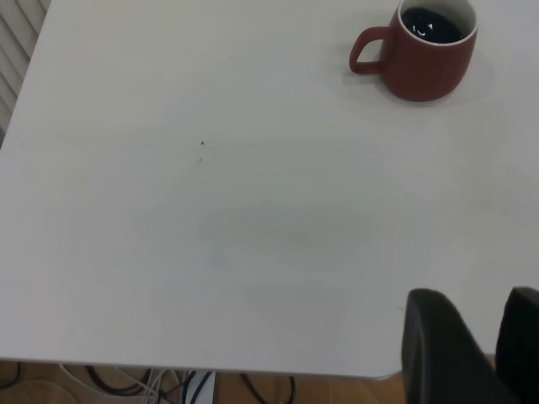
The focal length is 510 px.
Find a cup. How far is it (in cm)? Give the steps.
Position in the image: (422, 71)
Edges: (351, 50), (472, 50)
Size in the image = 472 - 351 = 121 px
Real size ≈ 11.9 cm
Distance = focal length * real size / size in the image = 510 * 11.9 / 121 = 50.2 cm
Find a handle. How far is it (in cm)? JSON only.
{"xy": [376, 33], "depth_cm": 52.0}
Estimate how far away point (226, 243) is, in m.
0.50
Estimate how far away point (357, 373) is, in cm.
44.9
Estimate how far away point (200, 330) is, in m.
0.47
